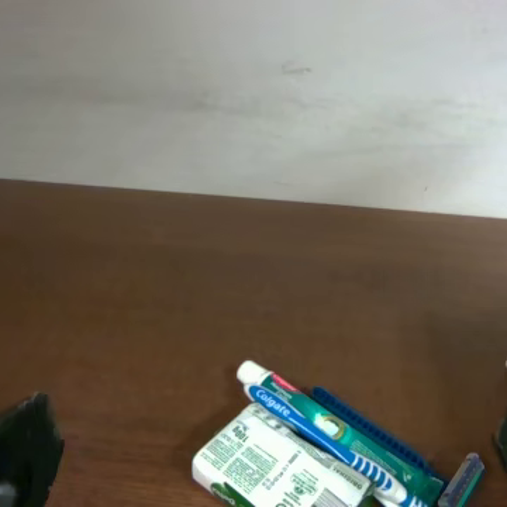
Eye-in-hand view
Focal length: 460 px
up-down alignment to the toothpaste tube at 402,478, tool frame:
down: 6.1 inches
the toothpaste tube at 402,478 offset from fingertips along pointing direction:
4.2 inches
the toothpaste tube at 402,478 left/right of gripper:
right
